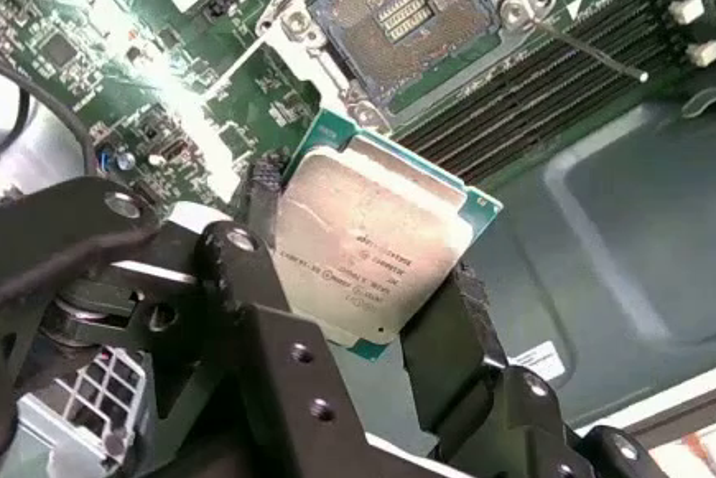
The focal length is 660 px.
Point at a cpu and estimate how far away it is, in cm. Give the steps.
Pixel: (362, 262)
Edges: (279, 193), (439, 284)
Apparent size = √((439 - 279)² + (284 - 193)²) = 184 px
True size ≈ 4.3 cm
Distance from the camera = focal length · true size / apparent size = 660 · 4.3 / 184 = 15.4 cm
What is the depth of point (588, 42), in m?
0.262
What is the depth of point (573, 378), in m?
0.206
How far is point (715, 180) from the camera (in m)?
0.230
